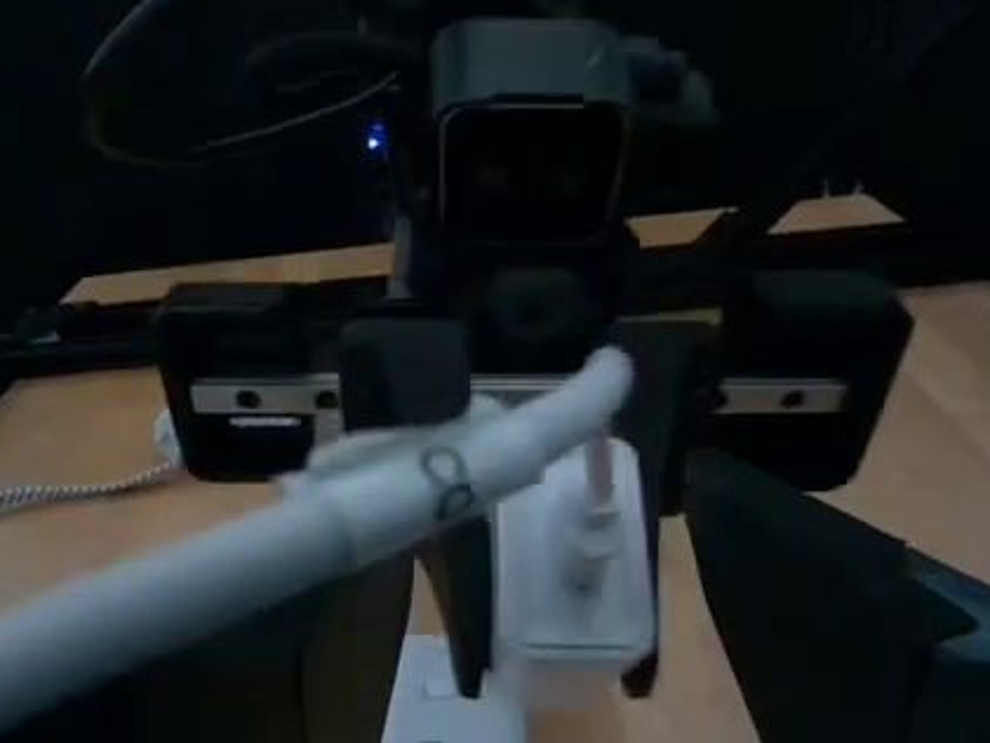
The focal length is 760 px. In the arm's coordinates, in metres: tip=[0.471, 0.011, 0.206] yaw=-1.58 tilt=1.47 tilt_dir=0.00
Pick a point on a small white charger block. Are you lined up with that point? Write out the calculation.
Small white charger block: pixel (572, 640)
Spot straight below the gripper: (550, 531)
Offset right in the image ≈ 0.002 m
Offset up in the image ≈ -0.009 m
Image right, in the arm's axes = (cos(yaw), sin(yaw)) = (cos(-1.58), sin(-1.58)) = (-0.009, -1.000)
Image up, in the arm's axes = (-sin(yaw), cos(yaw)) = (1.000, -0.009)
Move = offset right × image right + offset up × image up = 0.002 × (-0.009, -1.000) + (-0.009) × (1.000, -0.009) = (-0.009, -0.002) m
New position = tip + move = (0.471, 0.011) + (-0.009, -0.002) = (0.462, 0.009) m
Distance to move = √((-0.009)² + (-0.002)²) = 0.009 m
Lined up (within 0.02 m)? 0.009 < 0.02, so yes
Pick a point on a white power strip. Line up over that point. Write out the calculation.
White power strip: pixel (447, 730)
Spot straight below the gripper: (550, 531)
Offset right in the image ≈ -0.035 m
Offset up in the image ≈ 0.082 m (measured in the arm's xy plane; from this camera angle, the point appears below the landing spot)
Image right, in the arm's axes = (cos(yaw), sin(yaw)) = (cos(-1.58), sin(-1.58)) = (-0.009, -1.000)
Image up, in the arm's axes = (-sin(yaw), cos(yaw)) = (1.000, -0.009)
Move = offset right × image right + offset up × image up = -0.035 × (-0.009, -1.000) + 0.082 × (1.000, -0.009) = (0.082, 0.034) m
New position = tip + move = (0.471, 0.011) + (0.082, 0.034) = (0.553, 0.045) m
Distance to move = √(0.082² + 0.034²) = 0.089 m
Already lined up (within 0.02 m)? 0.089 ≥ 0.02, so no
